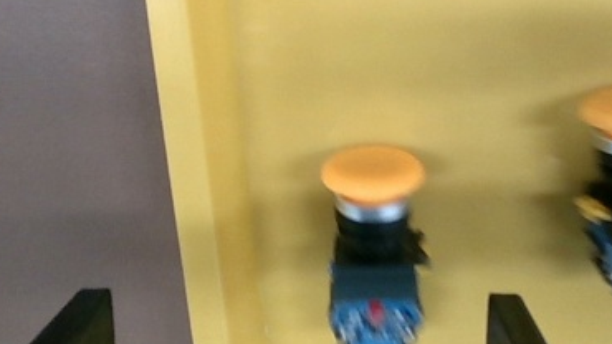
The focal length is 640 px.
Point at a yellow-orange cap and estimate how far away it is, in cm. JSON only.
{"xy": [366, 174], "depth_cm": 24.7}
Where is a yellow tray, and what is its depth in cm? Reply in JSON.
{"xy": [432, 4], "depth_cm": 25.0}
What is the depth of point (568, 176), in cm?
26.7
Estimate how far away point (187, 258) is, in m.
0.25
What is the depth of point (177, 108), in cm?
23.1
